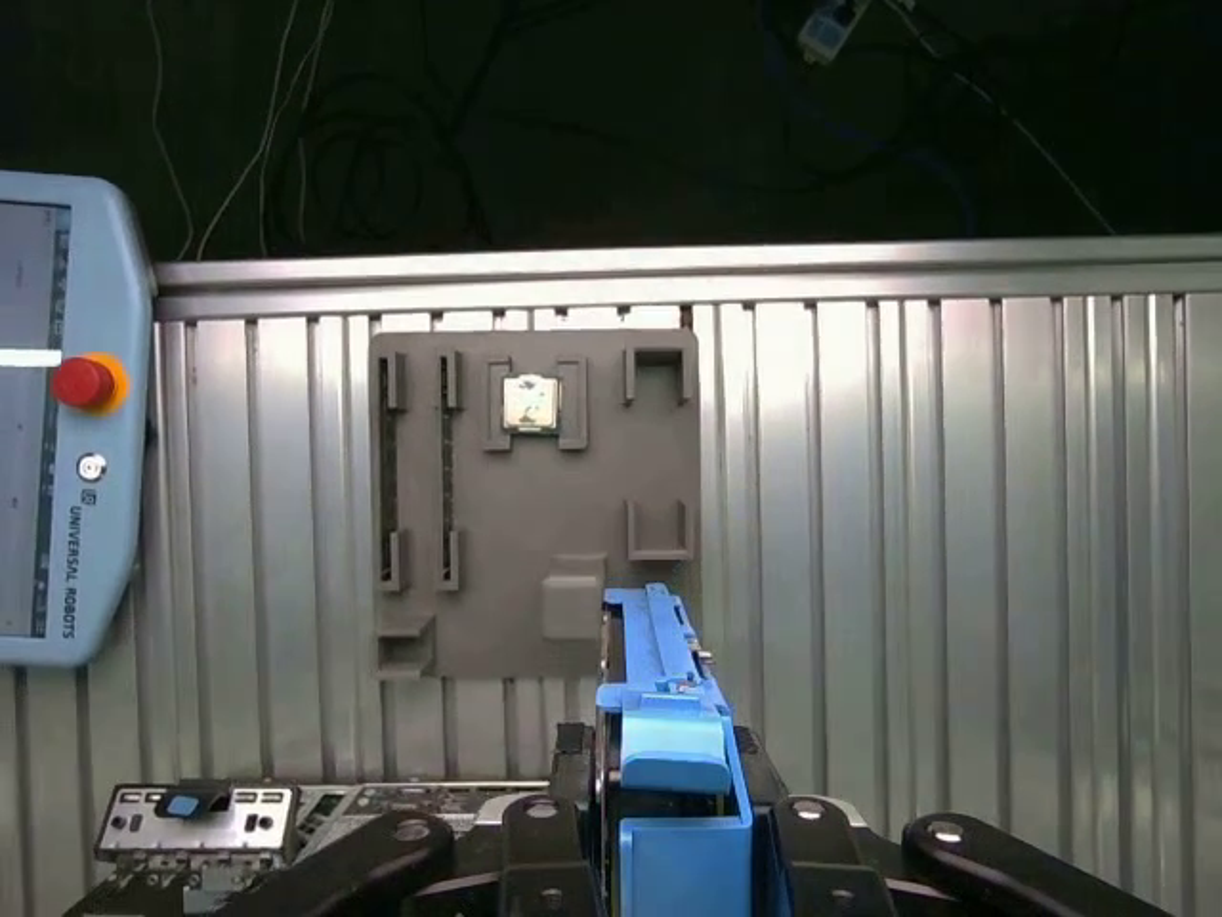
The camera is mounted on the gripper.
Does the grey fixture plate measure less than 9 cm from side to side? True or false? False.
which is nearer, the metal bracket or the teach pendant The metal bracket.
how far is the metal bracket @ (191, 812) from the grey fixture plate @ (537, 507) in real life
Report lengths in cm. 23.8 cm.
